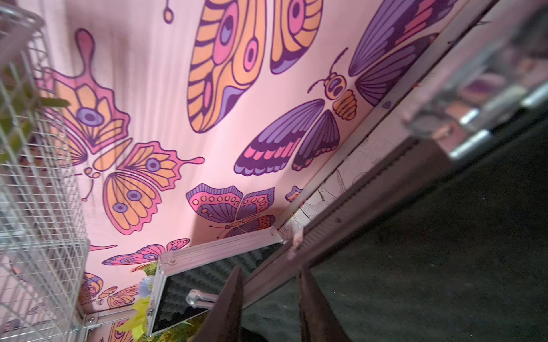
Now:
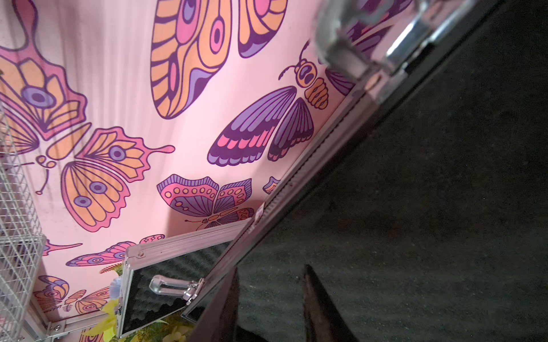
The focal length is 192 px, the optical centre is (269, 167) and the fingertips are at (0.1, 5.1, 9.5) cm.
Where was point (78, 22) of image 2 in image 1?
[128, 50]
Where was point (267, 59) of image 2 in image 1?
[297, 73]
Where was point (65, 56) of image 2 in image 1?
[115, 80]
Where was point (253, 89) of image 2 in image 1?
[281, 102]
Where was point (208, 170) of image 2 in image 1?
[234, 180]
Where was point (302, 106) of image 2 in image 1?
[329, 118]
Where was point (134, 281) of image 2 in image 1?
[165, 286]
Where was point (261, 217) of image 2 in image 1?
[302, 245]
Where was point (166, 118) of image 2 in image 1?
[198, 132]
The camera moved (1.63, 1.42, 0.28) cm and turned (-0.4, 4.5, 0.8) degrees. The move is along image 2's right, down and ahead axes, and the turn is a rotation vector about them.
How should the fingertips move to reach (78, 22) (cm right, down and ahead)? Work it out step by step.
Same point in image 1: (128, 50)
Lens distortion: small
Corrected for the turn = (128, 50) rotated by (0.4, -4.5, -0.8) degrees = (101, 43)
Shift in x = 101 - 78 = 23 px
Pixels from centre = 101 - 269 = -168 px
Depth = (focal length × move right - pixels from centre × move ahead) / shift = (192 × 1.63 - (-168) × 0.28) / 23 = (312.96 - (-47.04)) / 23 = 360 / 23 = 15.7 cm
Right of the camera ≈ -15.6 cm
Down from the camera ≈ -11.1 cm
From the fingertips = (right, down, depth) - fingertips = (-15.6, -11.1, 15.7) - (0.1, 5.1, 9.5) = (-15.7, -16.2, 6.2) cm
Between the fingers? no
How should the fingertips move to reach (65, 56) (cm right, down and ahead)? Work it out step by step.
Same point in image 1: (115, 80)
Lens distortion: small
Corrected for the turn = (115, 80) rotated by (0.4, -4.5, -0.8) degrees = (87, 75)
Shift in x = 87 - 65 = 22 px
Pixels from centre = 87 - 269 = -182 px
Depth = (focal length × move right - pixels from centre × move ahead) / shift = (192 × 1.63 - (-182) × 0.28) / 22 = (312.96 - (-50.96)) / 22 = 363.92 / 22 = 16.5 cm
Right of the camera ≈ -17.6 cm
Down from the camera ≈ -8.9 cm
From the fingertips = (right, down, depth) - fingertips = (-17.6, -8.9, 16.5) - (0.1, 5.1, 9.5) = (-17.7, -14.0, 7.0) cm
Between the fingers? no
